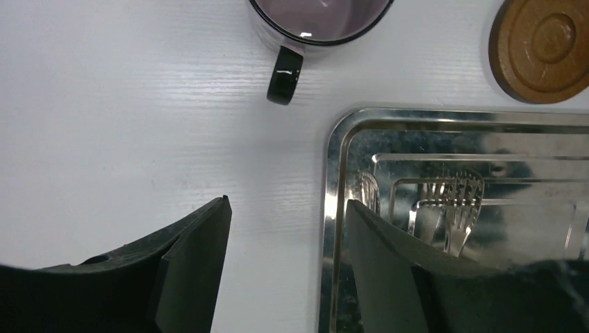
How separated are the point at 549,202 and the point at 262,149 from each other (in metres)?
0.288

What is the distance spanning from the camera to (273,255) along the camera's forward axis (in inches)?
10.94

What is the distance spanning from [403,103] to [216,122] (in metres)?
0.159

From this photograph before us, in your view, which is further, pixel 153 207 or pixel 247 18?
pixel 153 207

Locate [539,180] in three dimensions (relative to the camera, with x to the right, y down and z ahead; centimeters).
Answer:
(23.5, 1.0, 29.1)

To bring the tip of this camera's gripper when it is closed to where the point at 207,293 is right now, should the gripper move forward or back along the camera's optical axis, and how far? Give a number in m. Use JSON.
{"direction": "back", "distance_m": 0.038}

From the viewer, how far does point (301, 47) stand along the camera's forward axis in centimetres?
16.6

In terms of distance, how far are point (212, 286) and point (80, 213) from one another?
19.8 centimetres

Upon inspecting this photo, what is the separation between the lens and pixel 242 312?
28.8cm

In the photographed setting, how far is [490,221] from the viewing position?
0.295m

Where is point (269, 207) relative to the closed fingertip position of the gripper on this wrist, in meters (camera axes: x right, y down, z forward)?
(-0.021, 0.016, 0.118)

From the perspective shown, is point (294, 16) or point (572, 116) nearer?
point (294, 16)

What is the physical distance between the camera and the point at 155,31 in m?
0.227

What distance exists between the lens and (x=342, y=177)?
0.266 meters

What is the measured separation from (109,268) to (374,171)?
0.771 feet

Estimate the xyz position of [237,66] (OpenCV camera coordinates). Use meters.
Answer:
(-0.048, -0.082, 0.239)

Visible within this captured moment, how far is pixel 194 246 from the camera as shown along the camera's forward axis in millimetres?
98

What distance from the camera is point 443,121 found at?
25.9 cm

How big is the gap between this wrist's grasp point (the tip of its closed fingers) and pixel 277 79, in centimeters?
7.2

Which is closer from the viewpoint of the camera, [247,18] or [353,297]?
[247,18]

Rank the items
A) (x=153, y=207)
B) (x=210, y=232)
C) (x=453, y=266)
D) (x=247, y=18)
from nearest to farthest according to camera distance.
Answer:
(x=453, y=266) < (x=210, y=232) < (x=247, y=18) < (x=153, y=207)

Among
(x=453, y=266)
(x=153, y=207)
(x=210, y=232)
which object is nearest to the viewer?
(x=453, y=266)

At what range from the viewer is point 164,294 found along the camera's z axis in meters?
0.077

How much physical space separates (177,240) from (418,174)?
0.236 m

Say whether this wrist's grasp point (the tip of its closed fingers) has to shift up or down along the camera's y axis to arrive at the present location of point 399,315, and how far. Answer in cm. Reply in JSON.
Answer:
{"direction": "down", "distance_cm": 1.8}

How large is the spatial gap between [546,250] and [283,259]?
0.899 feet

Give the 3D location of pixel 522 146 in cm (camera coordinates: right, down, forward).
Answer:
(21.0, -2.2, 28.0)
